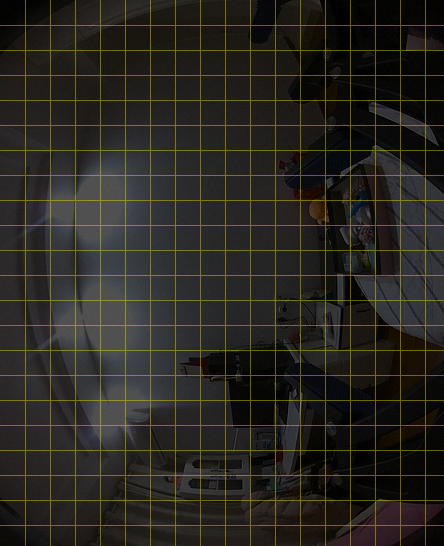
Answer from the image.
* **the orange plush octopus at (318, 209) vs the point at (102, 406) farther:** The point at (102, 406)
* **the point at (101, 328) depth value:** 1.66 meters
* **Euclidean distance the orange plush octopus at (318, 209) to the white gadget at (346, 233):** 0.81 meters
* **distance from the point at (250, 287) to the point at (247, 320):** 0.26 meters
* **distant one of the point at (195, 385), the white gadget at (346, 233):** The point at (195, 385)
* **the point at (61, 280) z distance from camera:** 1.42 meters
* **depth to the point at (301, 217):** 1.50 meters
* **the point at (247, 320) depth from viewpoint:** 1.58 meters
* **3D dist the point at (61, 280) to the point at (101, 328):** 0.57 meters
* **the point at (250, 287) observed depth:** 1.56 meters
